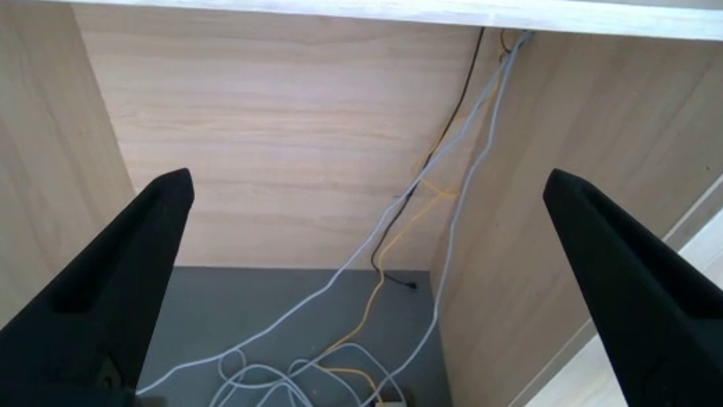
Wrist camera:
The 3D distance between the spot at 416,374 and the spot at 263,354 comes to 36.2 centimeters.
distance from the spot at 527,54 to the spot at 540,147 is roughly 16.3 centimeters
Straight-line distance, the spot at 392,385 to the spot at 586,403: 43.8 centimeters.
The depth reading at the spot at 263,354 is 108.9 centimeters.
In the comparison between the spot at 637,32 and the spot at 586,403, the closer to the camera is the spot at 637,32.
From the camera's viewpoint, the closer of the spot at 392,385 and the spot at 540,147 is the spot at 540,147.
